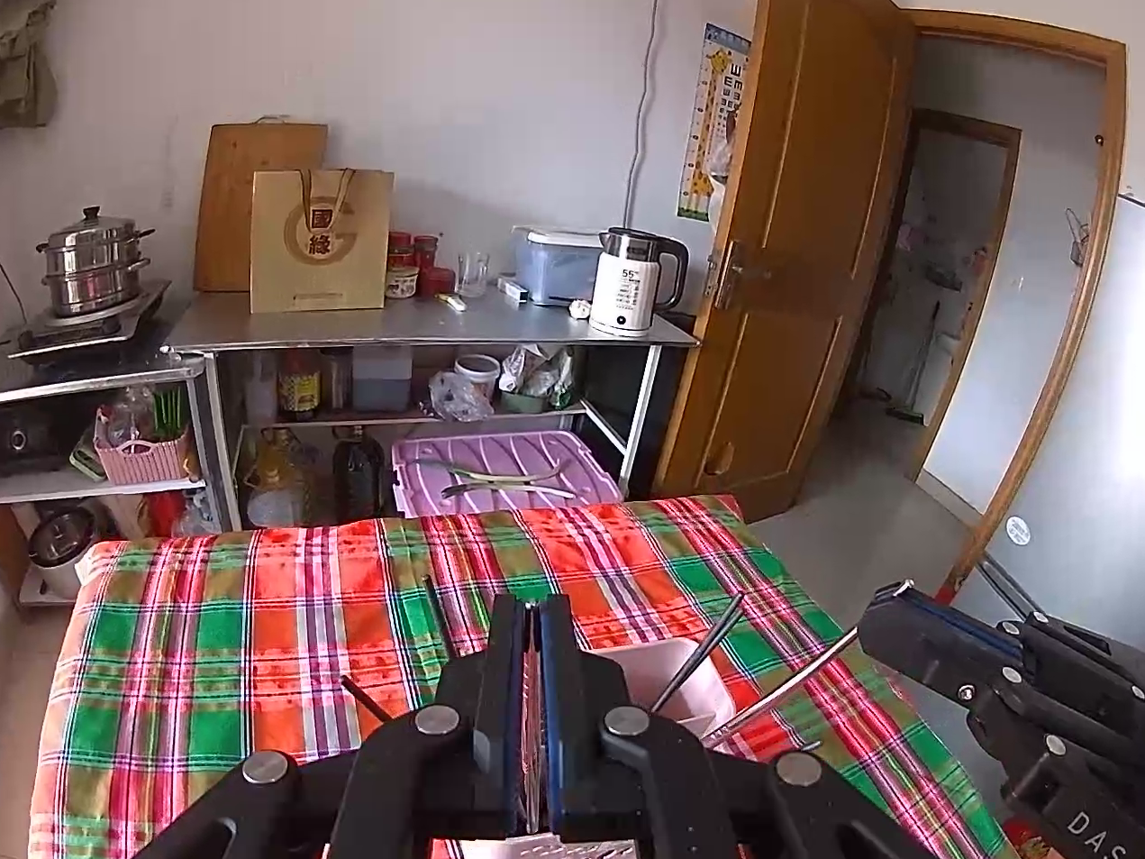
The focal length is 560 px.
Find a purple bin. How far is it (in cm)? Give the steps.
Location: (497, 468)
Endpoints: (394, 478), (599, 465)
Span in the image = sqrt((599 - 394)**2 + (478 - 465)**2) = 205 px
Actual span ~ 53.7 cm
Depth = focal length * actual span / span in the image = 560 * 53.7 / 205 = 146.7 cm
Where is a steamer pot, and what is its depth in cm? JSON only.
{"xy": [92, 260], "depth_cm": 82.1}
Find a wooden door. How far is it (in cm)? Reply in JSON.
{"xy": [804, 242], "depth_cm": 131.8}
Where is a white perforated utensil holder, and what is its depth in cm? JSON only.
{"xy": [710, 694], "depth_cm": 29.6}
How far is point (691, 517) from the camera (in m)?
0.675
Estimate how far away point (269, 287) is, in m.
1.058
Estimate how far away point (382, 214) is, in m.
1.083
